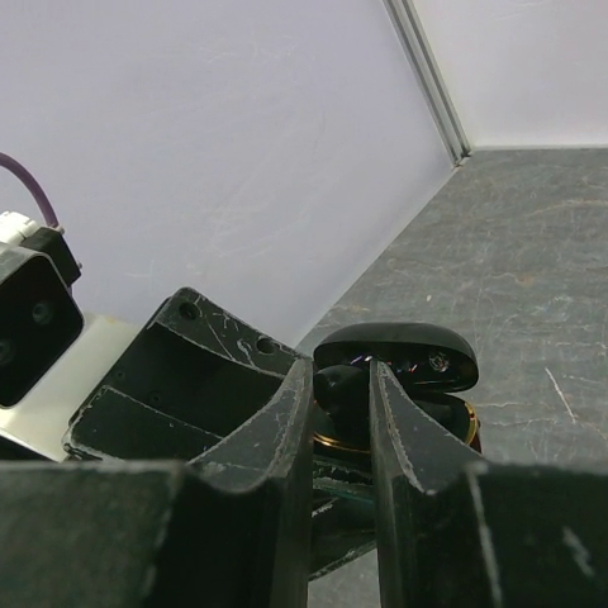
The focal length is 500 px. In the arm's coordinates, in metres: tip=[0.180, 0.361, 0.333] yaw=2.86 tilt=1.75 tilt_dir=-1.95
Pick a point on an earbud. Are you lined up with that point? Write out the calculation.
Earbud: pixel (335, 384)
Spot straight below the gripper: (345, 375)
Error right in the picture ≈ -0.005 m
Error up in the picture ≈ -0.002 m
Picture right, in the arm's axes = (cos(yaw), sin(yaw)) = (cos(2.86), sin(2.86)) = (-0.961, 0.278)
Picture up, in the arm's axes = (-sin(yaw), cos(yaw)) = (-0.278, -0.961)
Move = error right * picture right + error up * picture up = -0.005 * (-0.961, 0.278) + (-0.002) * (-0.278, -0.961) = (0.005, 0.001) m
Goal = tip + move = (0.180, 0.361) + (0.005, 0.001) = (0.185, 0.362) m
Distance to move = sqrt(0.005^2 + 0.001^2) = 0.005 m
Lined up (within 0.02 m)? 0.005 < 0.02, so yes
